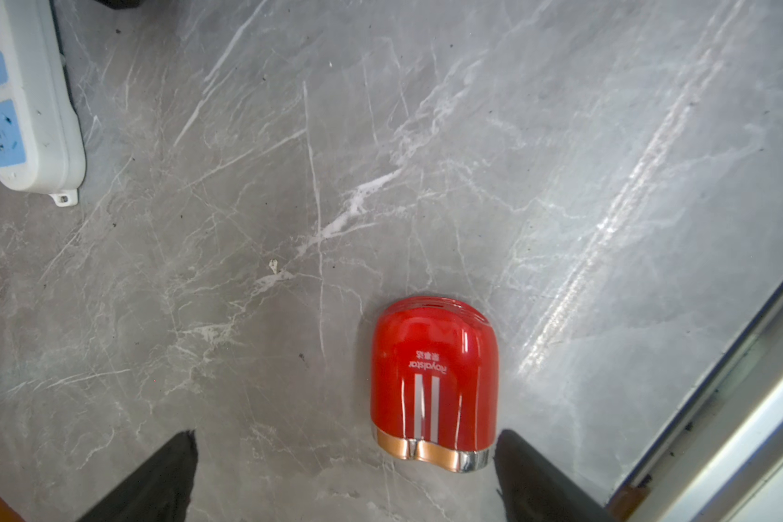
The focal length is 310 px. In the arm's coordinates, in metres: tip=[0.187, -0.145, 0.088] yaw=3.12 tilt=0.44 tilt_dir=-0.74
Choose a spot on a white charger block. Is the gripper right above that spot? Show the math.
White charger block: pixel (6, 29)
Spot straight below the gripper: (382, 375)
Offset right in the picture ≈ -0.215 m
Offset up in the picture ≈ 0.161 m
Picture right, in the arm's axes = (cos(yaw), sin(yaw)) = (cos(3.12), sin(3.12)) = (-1.000, 0.022)
Picture up, in the arm's axes = (-sin(yaw), cos(yaw)) = (-0.022, -1.000)
Move = offset right * picture right + offset up * picture up = -0.215 * (-1.000, 0.022) + 0.161 * (-0.022, -1.000) = (0.211, -0.166) m
New position = tip + move = (0.187, -0.145) + (0.211, -0.166) = (0.398, -0.311) m
Distance to move = sqrt(0.211^2 + (-0.166)^2) = 0.268 m
Lined up (within 0.02 m)? 0.268 >= 0.02, so no
